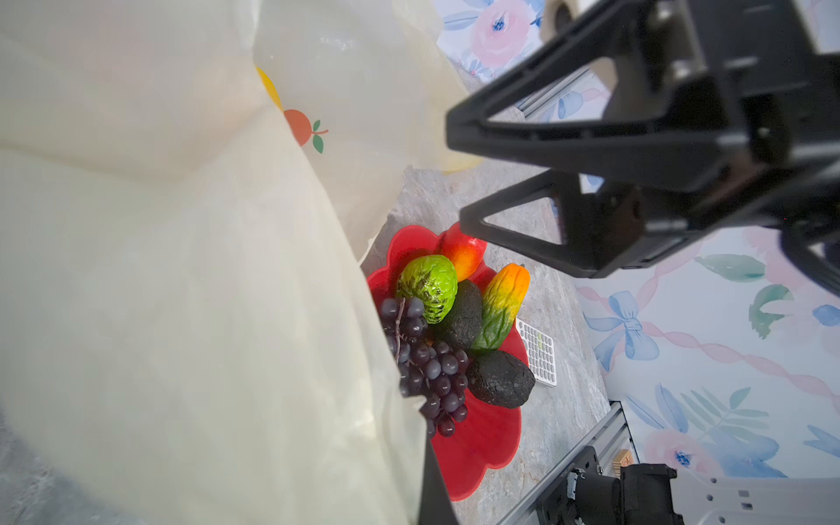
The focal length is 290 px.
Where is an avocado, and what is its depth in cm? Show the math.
Position in the image: (500, 376)
Endpoints: (489, 403), (510, 354)
Apparent size = sqrt((510 - 489)**2 + (403 - 354)**2) = 53 px
True size ~ 5.7 cm
Distance = focal length * true size / apparent size = 290 * 5.7 / 53 = 31.2 cm
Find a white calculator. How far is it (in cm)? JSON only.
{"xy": [538, 341], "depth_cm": 49.1}
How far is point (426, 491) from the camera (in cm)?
6.5
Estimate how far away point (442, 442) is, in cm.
30.0
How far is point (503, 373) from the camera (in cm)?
32.3
